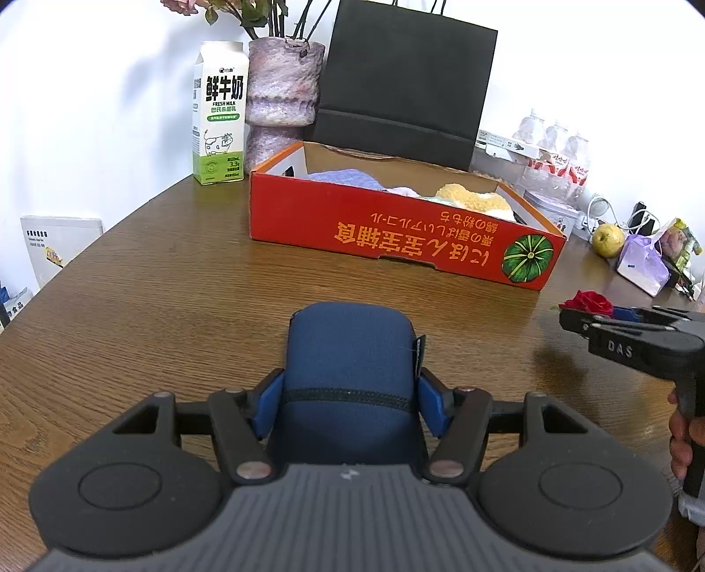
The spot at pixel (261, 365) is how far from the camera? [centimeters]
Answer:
19.4 cm, roughly.
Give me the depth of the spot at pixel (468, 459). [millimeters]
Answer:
The depth is 61 mm.
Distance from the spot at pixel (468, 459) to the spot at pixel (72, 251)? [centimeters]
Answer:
107.0 cm or so.
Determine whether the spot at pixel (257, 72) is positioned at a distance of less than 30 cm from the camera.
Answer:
no
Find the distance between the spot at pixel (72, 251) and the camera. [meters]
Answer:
It's about 0.702 m away.
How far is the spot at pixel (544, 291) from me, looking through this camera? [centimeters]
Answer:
Depth: 33.4 cm.
